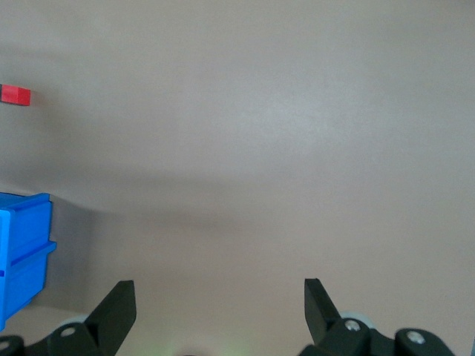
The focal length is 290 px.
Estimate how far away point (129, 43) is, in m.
0.626
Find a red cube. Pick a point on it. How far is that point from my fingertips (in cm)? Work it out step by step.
Where the fingertips would meet: pixel (220, 283), depth ≈ 16.4 cm
Red cube: pixel (15, 96), depth ≈ 60.4 cm
Ahead = object depth − fingertip depth = 60.4 − 16.4 = 44.0 cm
Right of the fingertips ≈ -46.5 cm
Down from the fingertips ≈ -23.6 cm
Distance = √(ahead² + right² + down²) = √(44.0² + (-46.5)² + (-23.6)²) = 68.2 cm
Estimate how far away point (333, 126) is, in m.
0.639
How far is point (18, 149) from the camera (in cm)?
66.2
